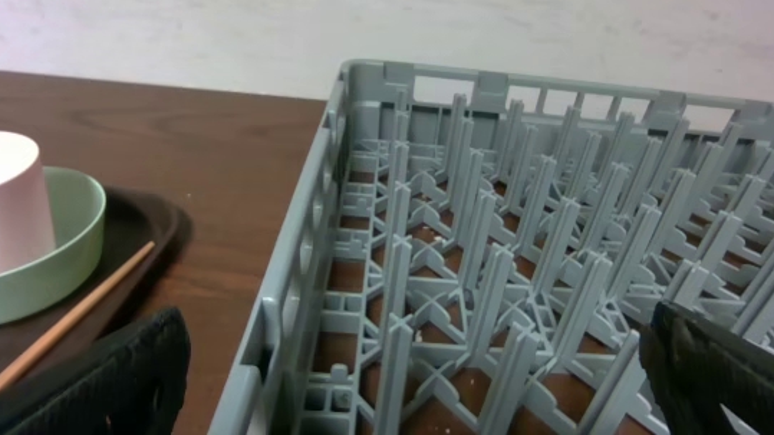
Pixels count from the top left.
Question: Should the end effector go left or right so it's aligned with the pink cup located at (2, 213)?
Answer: Left.

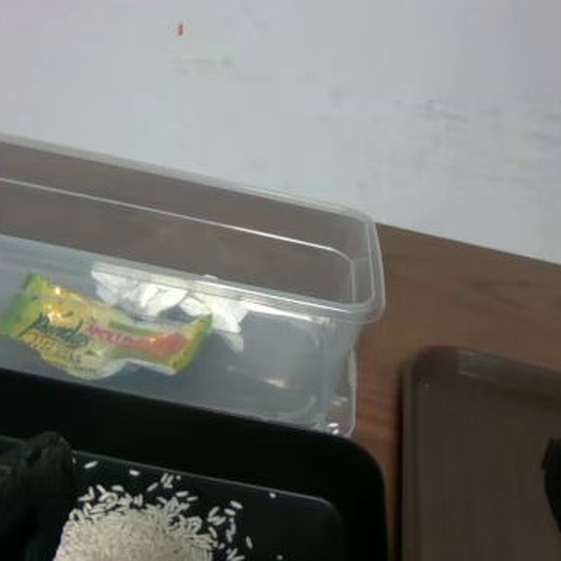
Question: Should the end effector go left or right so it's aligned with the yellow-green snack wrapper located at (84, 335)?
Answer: Left.

